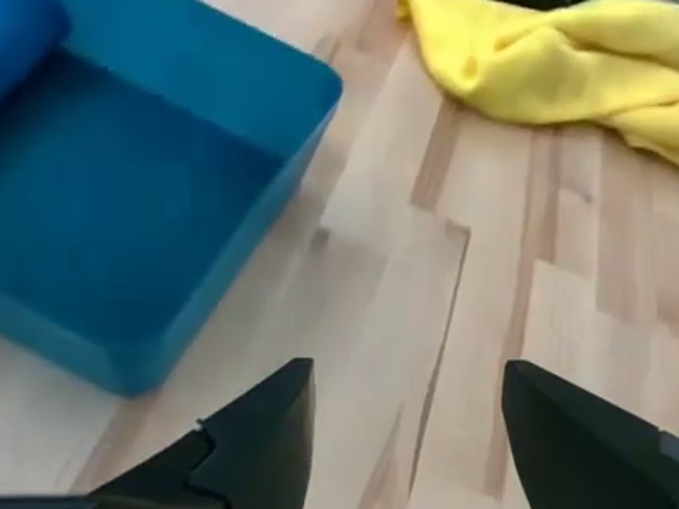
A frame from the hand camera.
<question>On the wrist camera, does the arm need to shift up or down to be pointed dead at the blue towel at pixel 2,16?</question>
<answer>up</answer>
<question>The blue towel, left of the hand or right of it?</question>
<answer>left</answer>
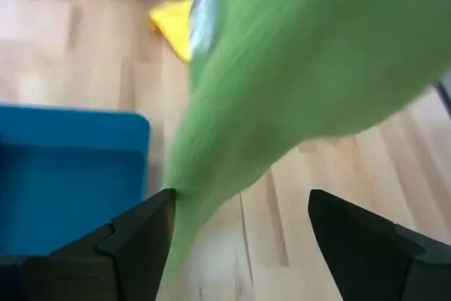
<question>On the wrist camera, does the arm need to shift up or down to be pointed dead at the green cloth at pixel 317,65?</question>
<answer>up</answer>
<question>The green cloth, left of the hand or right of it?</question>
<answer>right</answer>
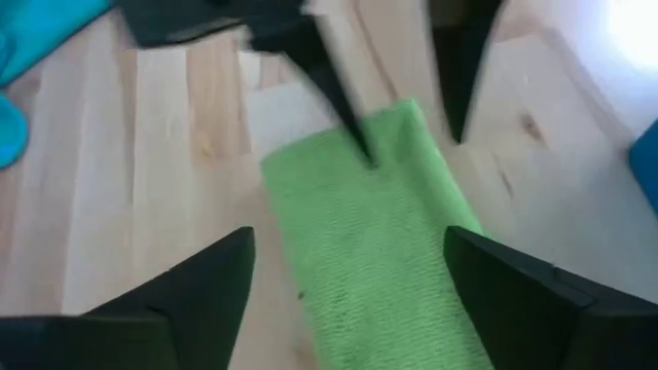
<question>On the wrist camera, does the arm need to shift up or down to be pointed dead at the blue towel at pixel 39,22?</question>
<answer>up</answer>
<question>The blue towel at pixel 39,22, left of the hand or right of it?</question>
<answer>left</answer>
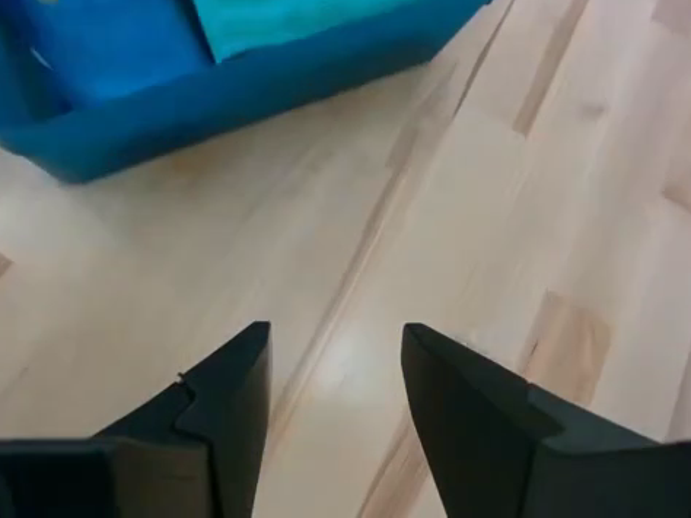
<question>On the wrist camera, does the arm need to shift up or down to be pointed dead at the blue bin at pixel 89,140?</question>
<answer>up</answer>
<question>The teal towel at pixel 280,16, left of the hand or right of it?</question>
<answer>left</answer>
